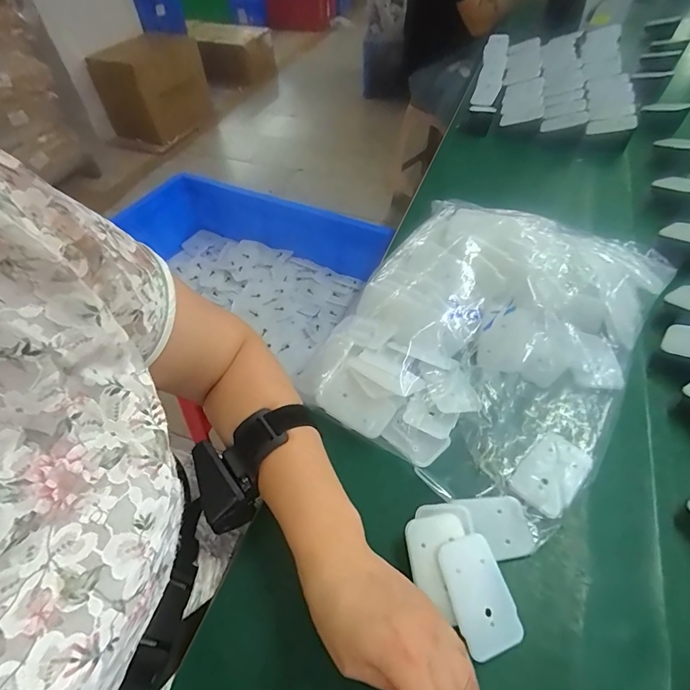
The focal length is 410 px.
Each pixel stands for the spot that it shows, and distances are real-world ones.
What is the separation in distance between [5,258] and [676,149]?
2.679 ft

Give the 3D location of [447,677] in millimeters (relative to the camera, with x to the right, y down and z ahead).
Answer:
(56, 183, 227)

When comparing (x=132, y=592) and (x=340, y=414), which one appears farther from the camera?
(x=340, y=414)

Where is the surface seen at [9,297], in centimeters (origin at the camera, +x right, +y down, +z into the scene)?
(-14.0, -2.0, 17.2)

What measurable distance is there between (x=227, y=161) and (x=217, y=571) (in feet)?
6.681

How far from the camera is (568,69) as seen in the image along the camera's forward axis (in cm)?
74.2

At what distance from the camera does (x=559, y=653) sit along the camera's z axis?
272 mm

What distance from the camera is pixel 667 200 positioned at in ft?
1.870

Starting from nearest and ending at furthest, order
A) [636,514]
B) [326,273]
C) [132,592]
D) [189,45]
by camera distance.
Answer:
1. [132,592]
2. [636,514]
3. [326,273]
4. [189,45]

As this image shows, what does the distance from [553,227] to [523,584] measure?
0.332m

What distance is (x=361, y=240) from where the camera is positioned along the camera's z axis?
2.536ft

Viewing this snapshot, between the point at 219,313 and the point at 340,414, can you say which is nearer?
the point at 219,313

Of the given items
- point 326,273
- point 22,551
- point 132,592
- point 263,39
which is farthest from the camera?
point 263,39

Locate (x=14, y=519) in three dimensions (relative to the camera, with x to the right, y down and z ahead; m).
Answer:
(-0.129, 0.068, 0.161)

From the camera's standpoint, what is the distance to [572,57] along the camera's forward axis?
29.87 inches

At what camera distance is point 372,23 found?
199.9 centimetres

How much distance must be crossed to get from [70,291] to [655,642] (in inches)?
15.84

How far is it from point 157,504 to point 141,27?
2.268 m

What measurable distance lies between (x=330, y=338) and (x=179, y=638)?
0.270 m

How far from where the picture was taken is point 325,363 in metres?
0.395

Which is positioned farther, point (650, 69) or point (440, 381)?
point (650, 69)

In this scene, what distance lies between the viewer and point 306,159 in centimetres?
198.3

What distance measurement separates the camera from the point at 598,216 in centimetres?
67.9
